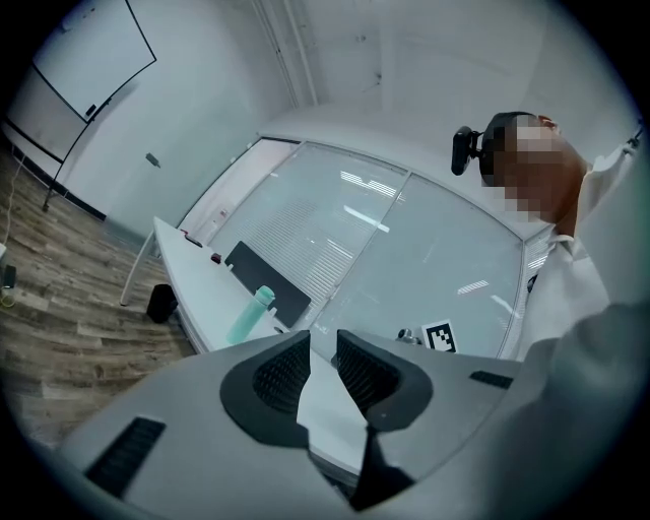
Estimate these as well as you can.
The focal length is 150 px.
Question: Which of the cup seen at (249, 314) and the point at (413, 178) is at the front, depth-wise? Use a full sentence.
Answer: The cup seen at (249, 314) and the point at (413, 178) differ in depth, and the closer of them is the cup seen at (249, 314).

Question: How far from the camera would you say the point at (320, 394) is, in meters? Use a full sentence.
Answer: The camera is separated from the point at (320, 394) by 0.487 m.

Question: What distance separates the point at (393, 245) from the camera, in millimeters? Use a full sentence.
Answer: The point at (393, 245) appears at a camera distance of 1026 mm.

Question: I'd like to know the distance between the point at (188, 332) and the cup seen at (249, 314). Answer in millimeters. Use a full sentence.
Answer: The vector from the point at (188, 332) to the cup seen at (249, 314) has a length of 245 mm.

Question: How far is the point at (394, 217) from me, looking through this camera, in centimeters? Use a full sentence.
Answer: The depth of the point at (394, 217) is 109.6 cm.

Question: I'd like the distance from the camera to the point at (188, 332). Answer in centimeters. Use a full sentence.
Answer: The distance from the camera to the point at (188, 332) is 40.0 cm.

